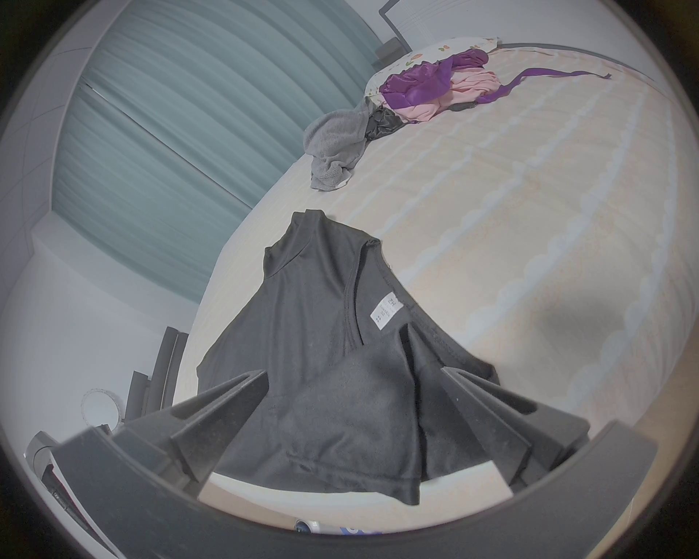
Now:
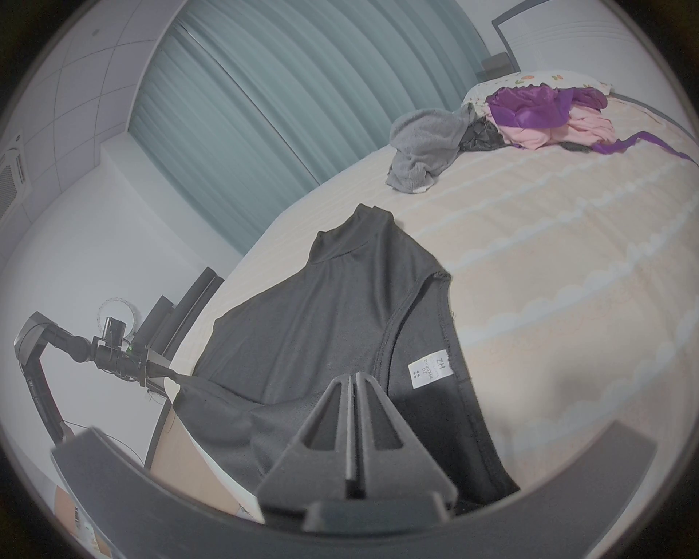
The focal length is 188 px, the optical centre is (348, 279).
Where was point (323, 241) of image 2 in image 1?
[272, 255]
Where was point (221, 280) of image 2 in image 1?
[185, 334]
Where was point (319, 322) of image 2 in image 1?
[292, 318]
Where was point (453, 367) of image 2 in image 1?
[401, 301]
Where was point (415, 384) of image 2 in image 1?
[380, 326]
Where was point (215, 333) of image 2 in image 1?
[202, 380]
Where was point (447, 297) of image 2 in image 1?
[381, 256]
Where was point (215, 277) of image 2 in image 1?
[179, 334]
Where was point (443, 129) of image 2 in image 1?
[348, 127]
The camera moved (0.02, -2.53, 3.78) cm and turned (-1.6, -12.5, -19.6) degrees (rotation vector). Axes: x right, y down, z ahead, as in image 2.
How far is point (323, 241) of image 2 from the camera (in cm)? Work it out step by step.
In image 1: (272, 255)
Lens distortion: small
With the camera's turn undone = (272, 255) rotated by (1.6, 12.5, 19.6) degrees = (328, 235)
Disparity in y = 235 - 241 = -6 px, too small to triangulate
Estimated depth ≈ 36.8 cm
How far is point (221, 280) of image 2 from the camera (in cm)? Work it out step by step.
In image 1: (185, 334)
Lens distortion: too large to triangulate
Estimated depth ≈ 210.6 cm
